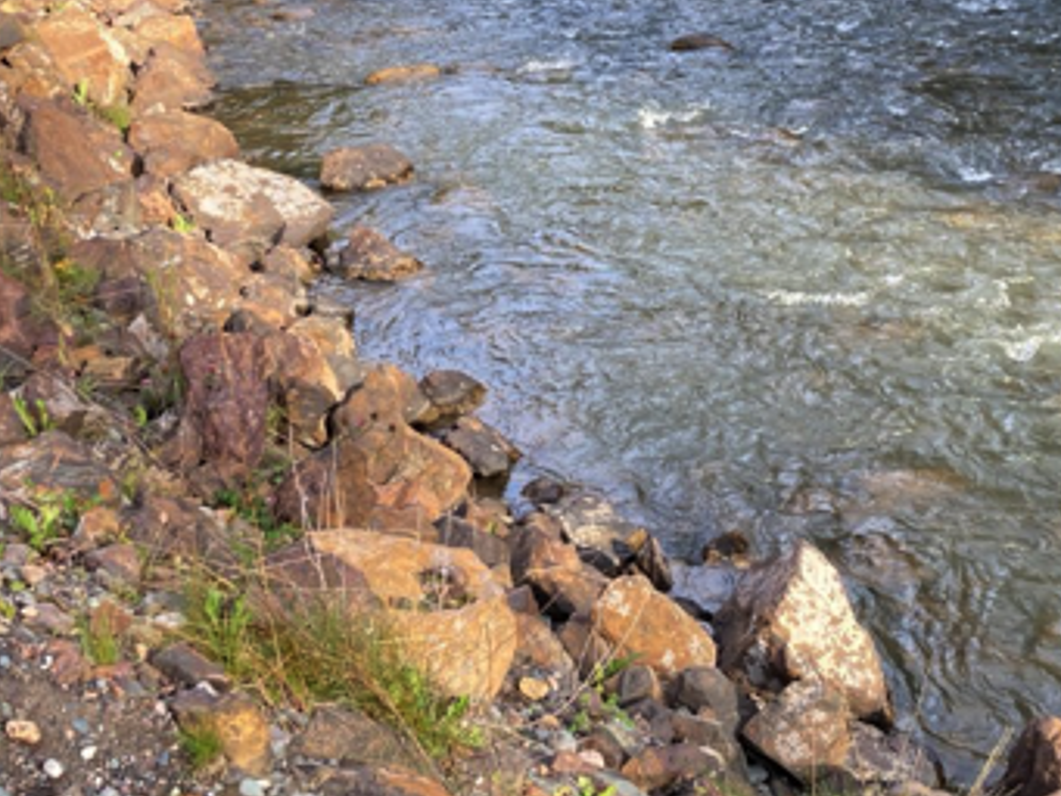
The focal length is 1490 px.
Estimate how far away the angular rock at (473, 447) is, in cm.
657.0
